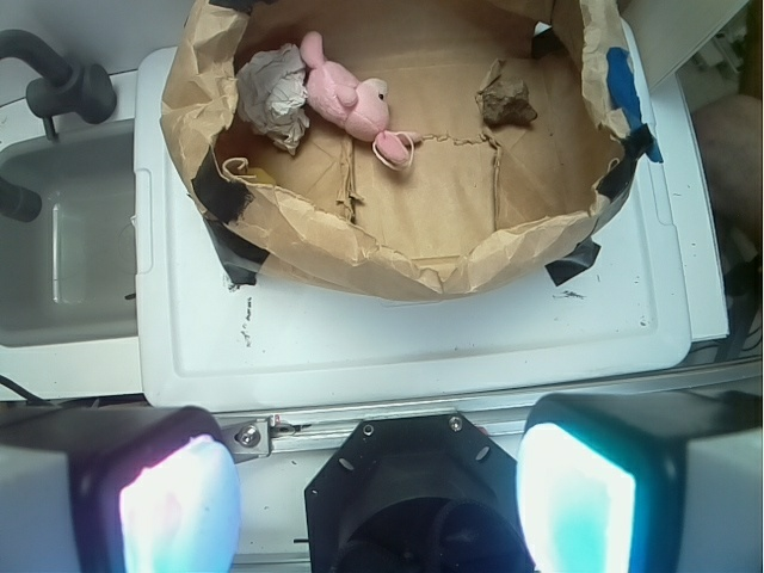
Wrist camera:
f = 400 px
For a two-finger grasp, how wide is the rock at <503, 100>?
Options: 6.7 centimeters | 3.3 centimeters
3.3 centimeters
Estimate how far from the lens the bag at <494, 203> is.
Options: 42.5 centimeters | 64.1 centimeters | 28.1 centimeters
28.1 centimeters
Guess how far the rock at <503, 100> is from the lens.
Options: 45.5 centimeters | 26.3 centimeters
26.3 centimeters
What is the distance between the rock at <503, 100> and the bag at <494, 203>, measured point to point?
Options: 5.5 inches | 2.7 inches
2.7 inches
